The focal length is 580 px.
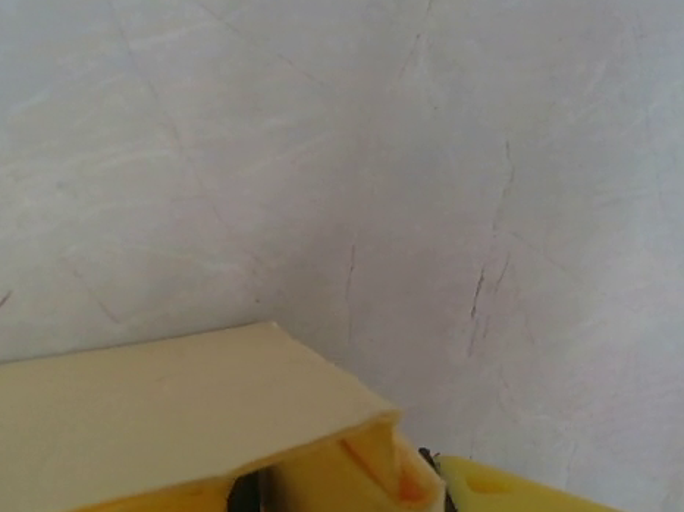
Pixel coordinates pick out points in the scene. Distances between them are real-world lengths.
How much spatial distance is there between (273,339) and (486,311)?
0.044 meters

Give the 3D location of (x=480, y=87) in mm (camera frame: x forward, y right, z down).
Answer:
(94, 22, -27)

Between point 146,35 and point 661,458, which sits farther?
point 661,458

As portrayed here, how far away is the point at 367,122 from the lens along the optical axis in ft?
0.284

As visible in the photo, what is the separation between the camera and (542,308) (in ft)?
0.377

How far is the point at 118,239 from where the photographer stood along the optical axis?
2.96 inches

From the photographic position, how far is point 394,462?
6.8 cm

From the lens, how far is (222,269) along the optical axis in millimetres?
83

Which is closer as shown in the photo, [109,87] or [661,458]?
[109,87]

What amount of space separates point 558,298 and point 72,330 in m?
0.089

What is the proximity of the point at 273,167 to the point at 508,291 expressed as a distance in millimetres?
53

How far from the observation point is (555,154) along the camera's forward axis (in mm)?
105

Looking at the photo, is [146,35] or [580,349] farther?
[580,349]

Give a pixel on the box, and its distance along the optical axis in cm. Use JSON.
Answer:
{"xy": [102, 417], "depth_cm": 6.5}

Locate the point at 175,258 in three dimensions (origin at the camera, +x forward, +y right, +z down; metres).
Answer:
(0.079, -0.023, 0.000)

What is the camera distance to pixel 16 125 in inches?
2.62

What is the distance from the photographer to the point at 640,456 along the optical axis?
14.7 cm
